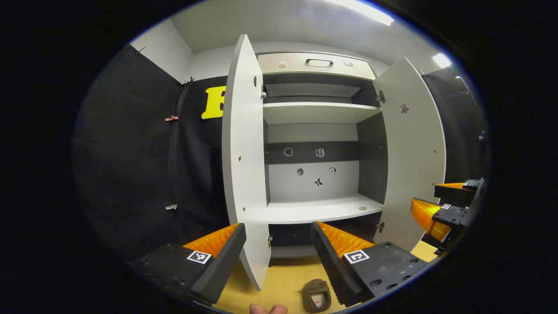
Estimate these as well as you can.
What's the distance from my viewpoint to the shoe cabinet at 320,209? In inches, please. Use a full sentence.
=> The shoe cabinet at 320,209 appears at a camera distance of 19.5 in.
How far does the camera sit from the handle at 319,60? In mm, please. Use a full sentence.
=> In camera coordinates, the handle at 319,60 has a depth of 465 mm.
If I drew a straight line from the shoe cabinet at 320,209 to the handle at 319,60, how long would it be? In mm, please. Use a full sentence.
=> In the real scene, the shoe cabinet at 320,209 and the handle at 319,60 are separated by 738 mm, point to point.
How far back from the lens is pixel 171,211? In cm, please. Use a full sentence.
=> Pixel 171,211 is at a depth of 67.9 cm.
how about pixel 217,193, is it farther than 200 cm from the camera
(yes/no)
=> No.
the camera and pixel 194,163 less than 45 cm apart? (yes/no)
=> No.
